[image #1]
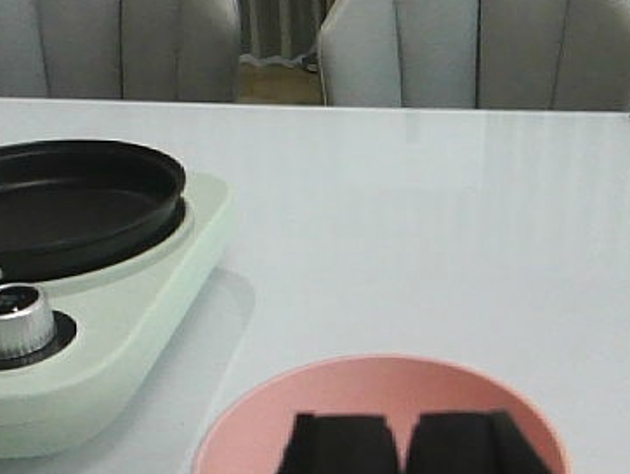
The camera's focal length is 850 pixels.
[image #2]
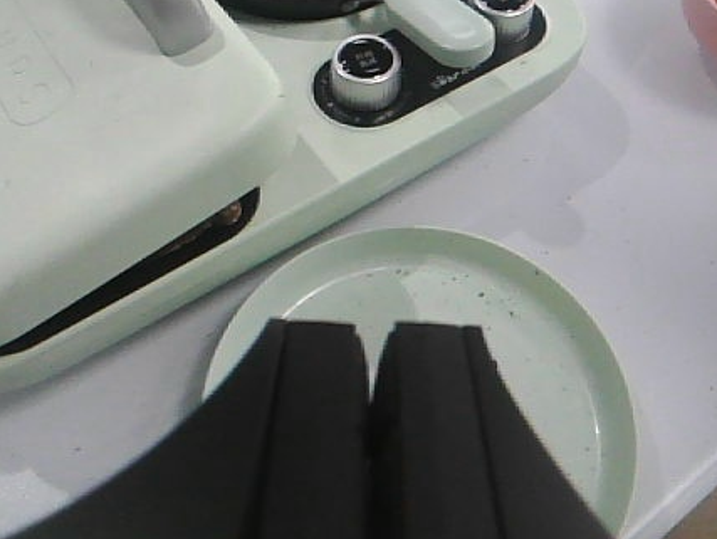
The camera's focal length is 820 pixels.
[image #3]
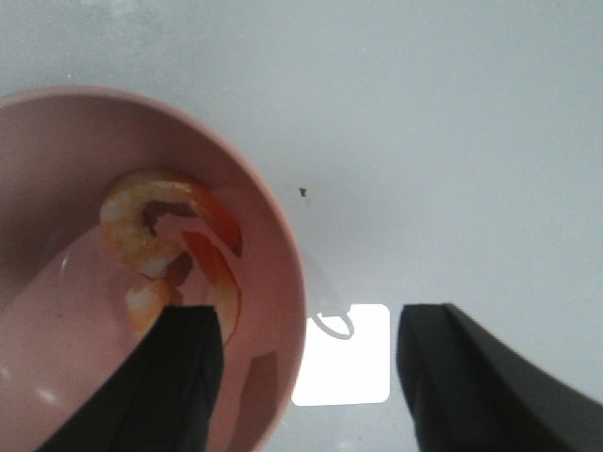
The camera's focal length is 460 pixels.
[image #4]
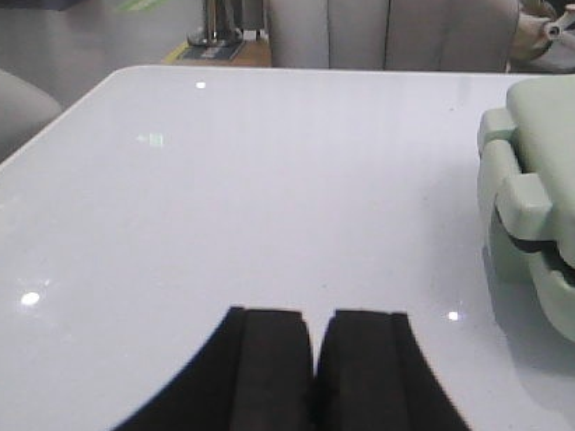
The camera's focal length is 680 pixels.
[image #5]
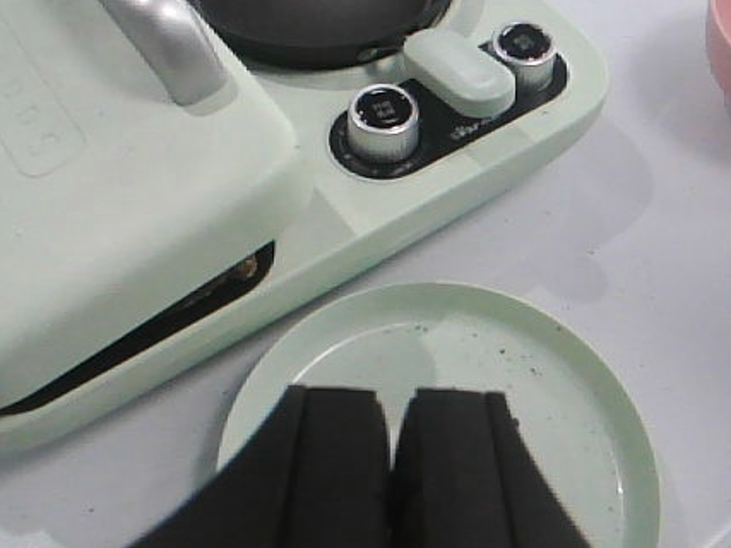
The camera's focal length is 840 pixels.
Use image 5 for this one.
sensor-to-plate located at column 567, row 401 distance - 0.388 m
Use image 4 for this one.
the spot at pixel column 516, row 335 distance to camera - 0.408 m
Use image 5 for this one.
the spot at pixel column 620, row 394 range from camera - 0.374 m
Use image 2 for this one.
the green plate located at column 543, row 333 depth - 0.395 m
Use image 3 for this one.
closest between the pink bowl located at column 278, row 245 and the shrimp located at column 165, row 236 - the pink bowl
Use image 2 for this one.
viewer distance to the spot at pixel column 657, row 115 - 0.470 m
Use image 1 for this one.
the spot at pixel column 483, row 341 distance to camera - 0.485 m
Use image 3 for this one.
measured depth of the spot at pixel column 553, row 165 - 0.221 m
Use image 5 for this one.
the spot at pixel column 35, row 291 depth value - 0.300 m
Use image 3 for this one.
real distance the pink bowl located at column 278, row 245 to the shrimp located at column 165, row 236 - 0.059 m
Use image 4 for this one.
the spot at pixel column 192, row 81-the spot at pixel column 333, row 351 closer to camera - the spot at pixel column 333, row 351
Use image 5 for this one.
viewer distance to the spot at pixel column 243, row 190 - 0.315 m
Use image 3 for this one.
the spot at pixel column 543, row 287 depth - 0.221 m
